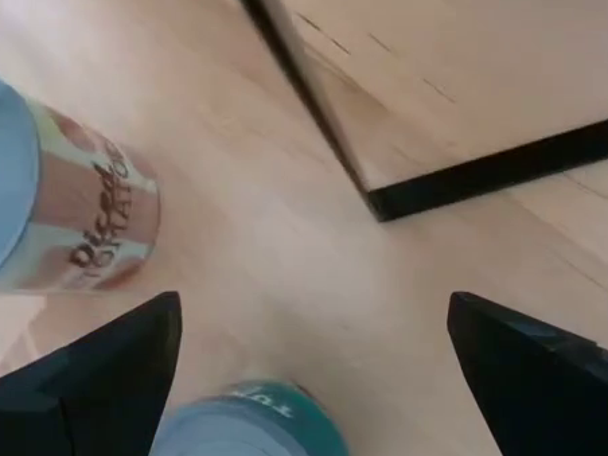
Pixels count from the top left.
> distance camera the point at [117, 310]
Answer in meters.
0.162 m.
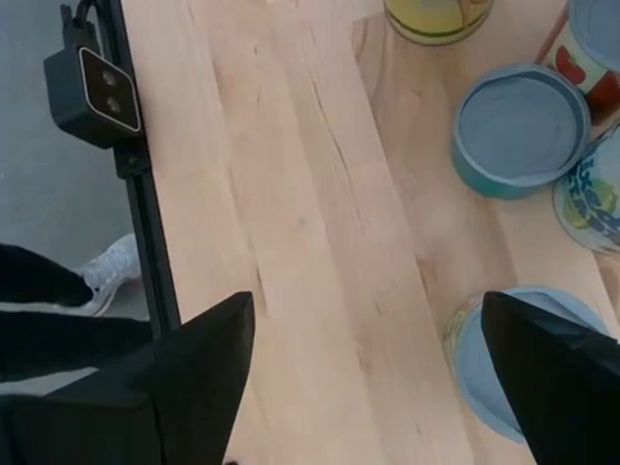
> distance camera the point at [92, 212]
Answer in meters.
1.229 m.
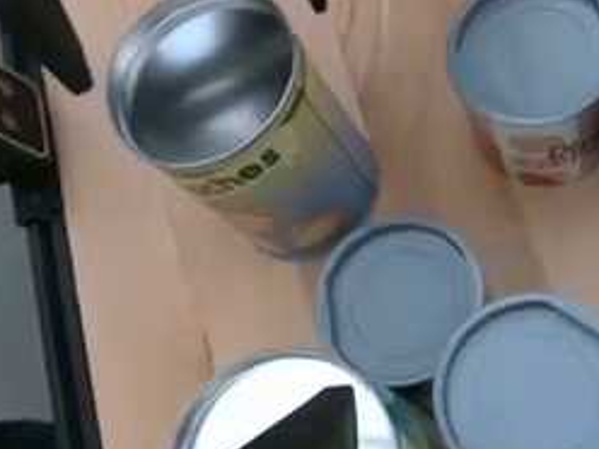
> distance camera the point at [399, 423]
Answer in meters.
0.215 m.
